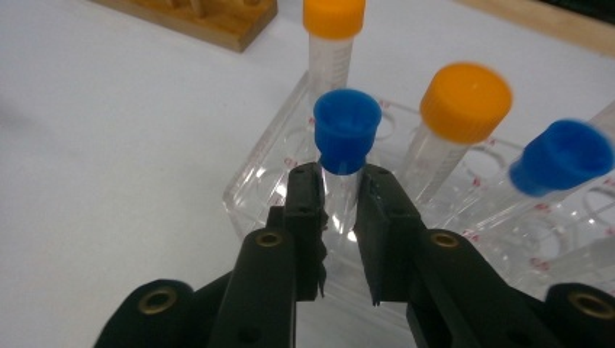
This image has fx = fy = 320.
the spot at pixel (61, 60) depth (from camera) (inches): 10
farther one between the spot at pixel (102, 102) and the spot at pixel (434, 319): spot at pixel (102, 102)
more distant of the spot at pixel (435, 45) / the spot at pixel (157, 248): spot at pixel (435, 45)
range to the spot at pixel (112, 26) (inches): 11
distance from camera to the spot at pixel (356, 83) (inches): 10
distance the spot at pixel (112, 26) to the spot at pixel (435, 45) (inches): 11
real distance the spot at pixel (434, 319) to the spot at pixel (61, 60) (inches): 13
